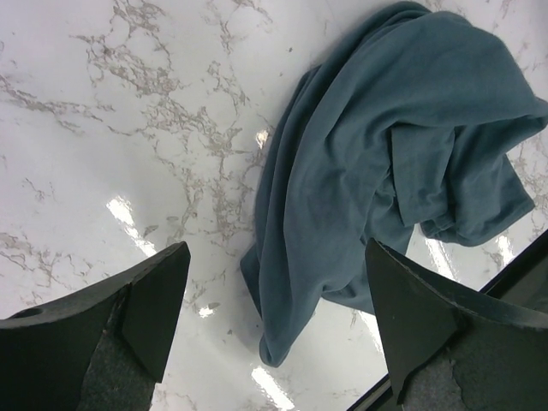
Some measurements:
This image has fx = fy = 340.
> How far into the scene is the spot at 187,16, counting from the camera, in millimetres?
258 mm
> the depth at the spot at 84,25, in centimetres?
23.7 cm
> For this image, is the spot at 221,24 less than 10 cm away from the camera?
nope
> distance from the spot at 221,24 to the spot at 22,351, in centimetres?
27.3 cm
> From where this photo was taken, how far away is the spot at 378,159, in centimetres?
31.6 cm
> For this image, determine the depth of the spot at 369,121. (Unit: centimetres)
28.5 cm
